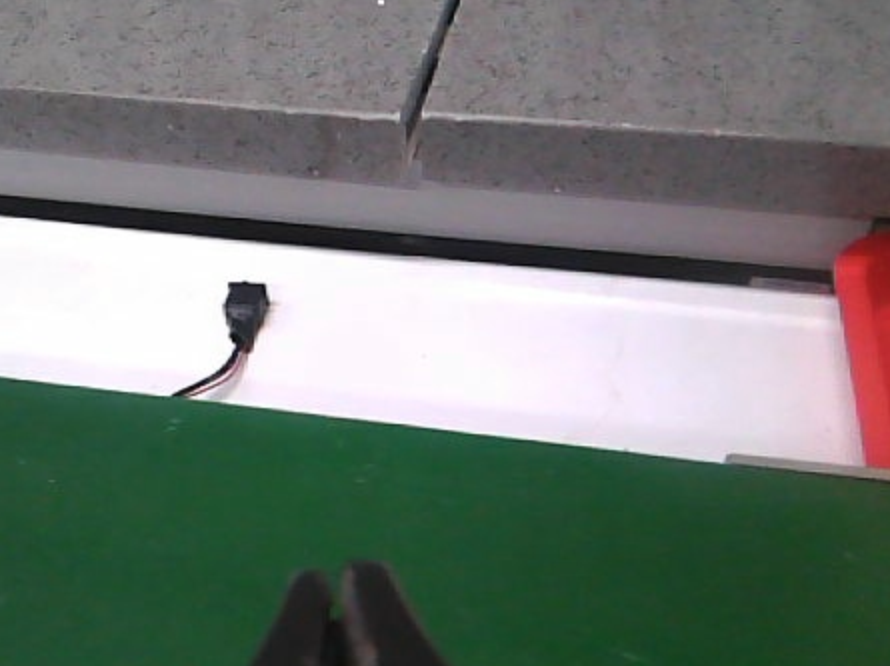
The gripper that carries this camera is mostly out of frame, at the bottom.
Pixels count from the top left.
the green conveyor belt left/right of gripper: left
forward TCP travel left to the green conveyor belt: 0.20 metres
